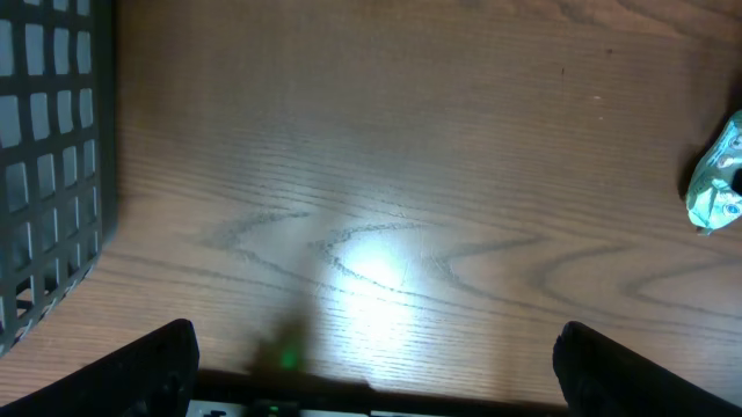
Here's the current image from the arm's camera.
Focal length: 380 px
The axial distance from the jaws to the green packet is 20 cm.
